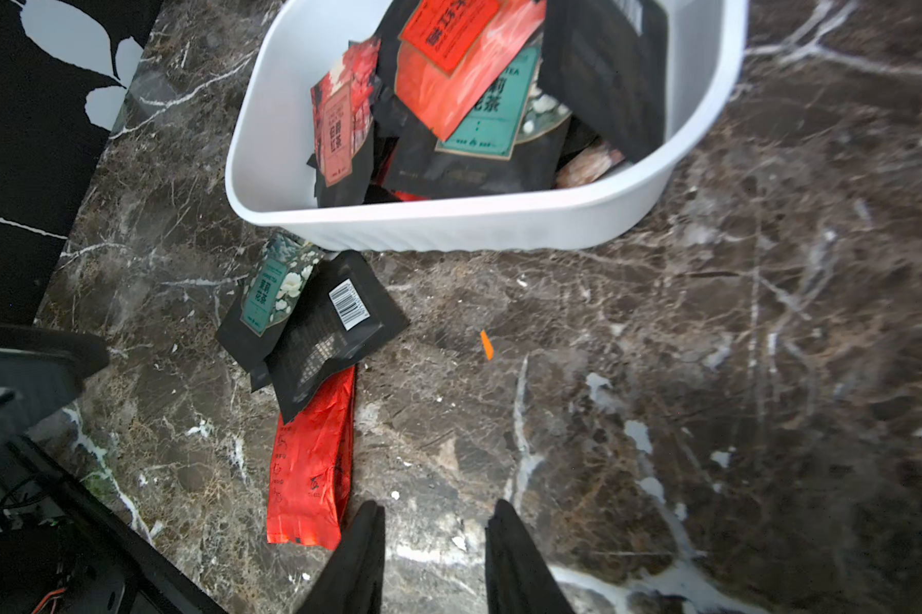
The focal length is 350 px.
Find the left/right offset of the white storage box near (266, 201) relative to the tips of the gripper. Report lengths in millimeters. Number only. Use signs: + is right.
Answer:
-103
In image space from the wrist cam, does the gripper go up or down toward the white storage box?
Answer:
up
How far must you still advance to be level with the white storage box? Report lengths in millimeters. Number only.
Answer:
157
